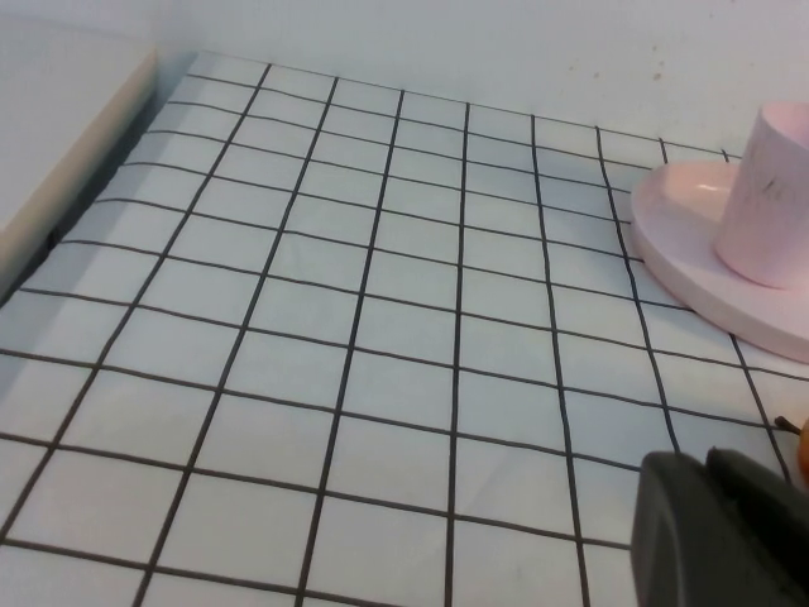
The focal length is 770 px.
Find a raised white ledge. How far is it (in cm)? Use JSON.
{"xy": [51, 141], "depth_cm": 43.7}
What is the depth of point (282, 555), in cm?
26.8
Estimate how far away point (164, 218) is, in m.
0.41
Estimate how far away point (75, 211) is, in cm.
44.0
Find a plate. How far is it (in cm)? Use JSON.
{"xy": [683, 242], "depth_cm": 47.4}
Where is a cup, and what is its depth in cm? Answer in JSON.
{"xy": [770, 195], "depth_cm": 41.3}
